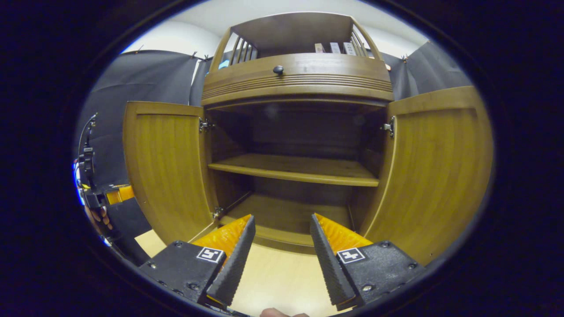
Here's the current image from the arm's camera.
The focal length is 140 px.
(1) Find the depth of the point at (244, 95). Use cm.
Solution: 32.5
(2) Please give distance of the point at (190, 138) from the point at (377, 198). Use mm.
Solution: 572
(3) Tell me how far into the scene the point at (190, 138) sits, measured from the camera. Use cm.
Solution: 35.5
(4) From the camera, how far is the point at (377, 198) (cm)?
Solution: 31.2
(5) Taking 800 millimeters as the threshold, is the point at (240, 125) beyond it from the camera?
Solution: No
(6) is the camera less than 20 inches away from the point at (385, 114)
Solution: Yes
